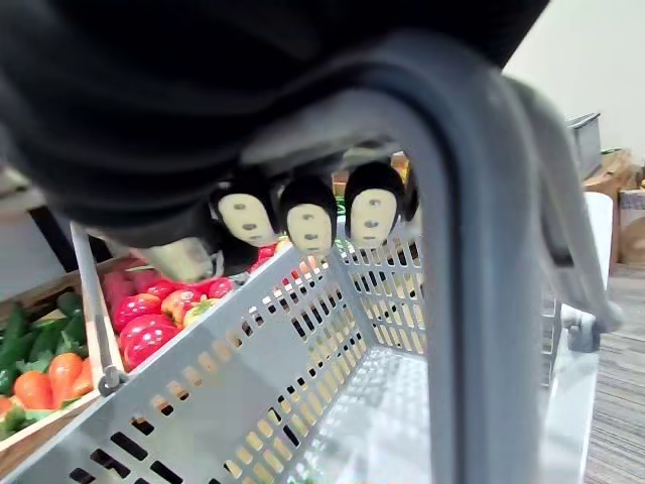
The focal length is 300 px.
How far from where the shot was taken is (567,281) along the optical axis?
0.10 metres

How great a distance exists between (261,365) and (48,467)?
146 millimetres

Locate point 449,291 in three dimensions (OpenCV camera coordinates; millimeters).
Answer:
(23, 6, 51)

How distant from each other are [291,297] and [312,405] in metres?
0.11

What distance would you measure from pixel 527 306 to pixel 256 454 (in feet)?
0.89

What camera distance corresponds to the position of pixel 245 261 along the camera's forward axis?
0.335 ft

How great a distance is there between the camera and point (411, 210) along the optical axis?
93 millimetres

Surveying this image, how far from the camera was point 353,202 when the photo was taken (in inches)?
3.44

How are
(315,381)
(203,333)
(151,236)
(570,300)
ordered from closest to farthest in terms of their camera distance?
(151,236) → (570,300) → (203,333) → (315,381)

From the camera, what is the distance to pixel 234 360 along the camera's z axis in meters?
0.25

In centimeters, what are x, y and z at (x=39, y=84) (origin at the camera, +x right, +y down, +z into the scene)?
(-4.0, -2.5, 4.3)

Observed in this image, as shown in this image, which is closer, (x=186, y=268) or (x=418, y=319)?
(x=186, y=268)

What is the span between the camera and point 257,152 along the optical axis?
67mm

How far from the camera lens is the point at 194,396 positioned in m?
0.22

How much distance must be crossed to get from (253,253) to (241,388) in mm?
187

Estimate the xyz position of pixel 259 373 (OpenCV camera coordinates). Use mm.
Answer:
(-48, 104, 264)

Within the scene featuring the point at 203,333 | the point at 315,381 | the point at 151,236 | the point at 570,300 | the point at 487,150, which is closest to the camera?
the point at 487,150

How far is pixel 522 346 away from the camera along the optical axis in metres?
0.05

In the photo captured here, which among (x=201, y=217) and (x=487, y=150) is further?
(x=201, y=217)

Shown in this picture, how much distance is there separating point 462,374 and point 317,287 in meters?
0.27

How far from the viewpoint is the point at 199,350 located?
0.23 meters

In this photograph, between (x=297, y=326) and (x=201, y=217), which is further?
(x=297, y=326)

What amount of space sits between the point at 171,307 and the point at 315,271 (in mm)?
406
